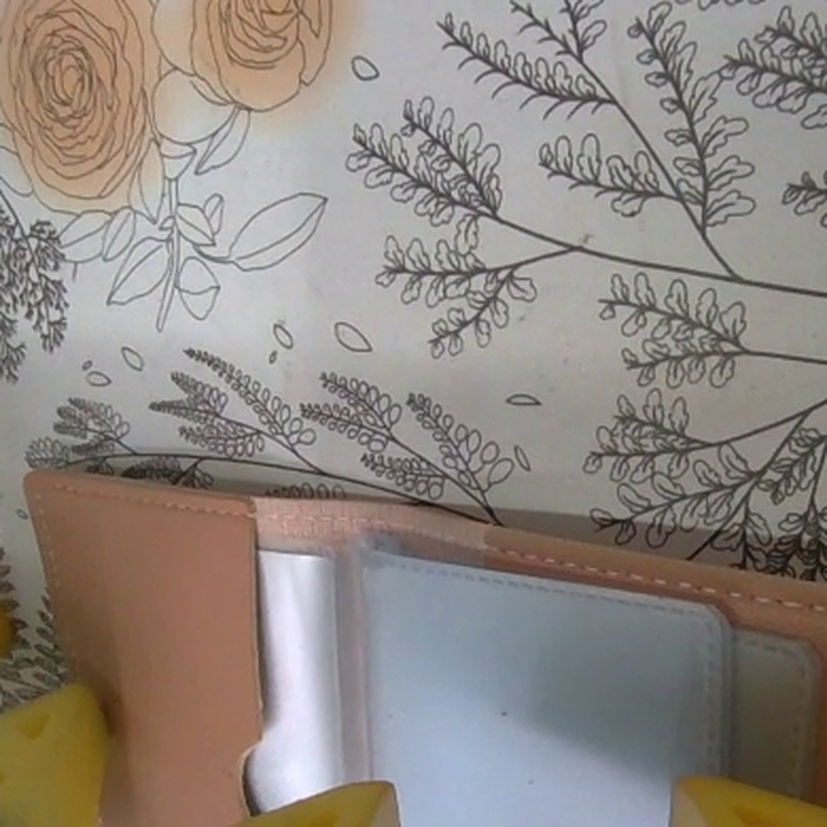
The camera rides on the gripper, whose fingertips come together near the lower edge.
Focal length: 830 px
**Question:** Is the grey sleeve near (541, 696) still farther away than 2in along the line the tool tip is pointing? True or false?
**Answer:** false

